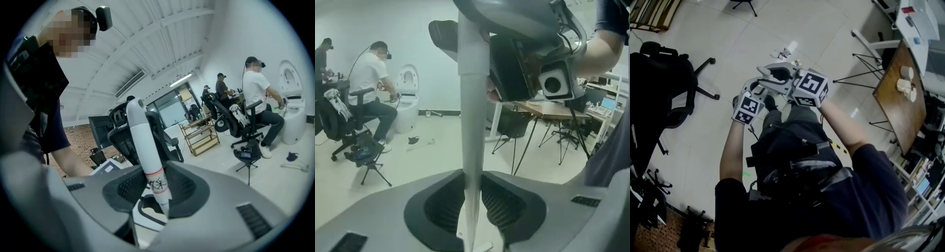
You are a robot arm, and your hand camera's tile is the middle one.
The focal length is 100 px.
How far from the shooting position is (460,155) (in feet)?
4.054

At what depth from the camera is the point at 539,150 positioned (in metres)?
1.485

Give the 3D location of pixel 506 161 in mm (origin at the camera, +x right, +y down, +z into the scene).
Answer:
(412, 438, 1244)

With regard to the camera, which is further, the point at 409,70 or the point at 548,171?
the point at 409,70

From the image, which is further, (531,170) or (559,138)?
(559,138)

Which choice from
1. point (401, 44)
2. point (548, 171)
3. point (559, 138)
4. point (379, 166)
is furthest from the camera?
point (559, 138)

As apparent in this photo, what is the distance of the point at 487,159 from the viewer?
122.9cm

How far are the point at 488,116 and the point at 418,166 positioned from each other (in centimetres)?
171.6

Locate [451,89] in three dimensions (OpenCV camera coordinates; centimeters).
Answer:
(-43.1, -73.6, 201.4)

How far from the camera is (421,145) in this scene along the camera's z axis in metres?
1.276

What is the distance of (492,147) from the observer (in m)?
1.457

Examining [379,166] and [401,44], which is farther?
[401,44]

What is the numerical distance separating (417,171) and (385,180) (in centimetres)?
31.9

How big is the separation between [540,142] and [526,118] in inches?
21.43

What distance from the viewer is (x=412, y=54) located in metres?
1.481

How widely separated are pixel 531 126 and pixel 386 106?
8.830 ft

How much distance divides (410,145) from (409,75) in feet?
3.663

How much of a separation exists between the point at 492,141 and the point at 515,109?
623mm

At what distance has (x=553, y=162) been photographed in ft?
4.120

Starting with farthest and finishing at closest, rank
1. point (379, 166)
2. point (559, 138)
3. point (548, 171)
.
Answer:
point (559, 138) → point (548, 171) → point (379, 166)

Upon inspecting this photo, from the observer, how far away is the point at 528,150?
1465 millimetres

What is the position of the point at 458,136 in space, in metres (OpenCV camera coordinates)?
(-0.216, 0.165, 1.583)

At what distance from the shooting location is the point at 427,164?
1040 mm
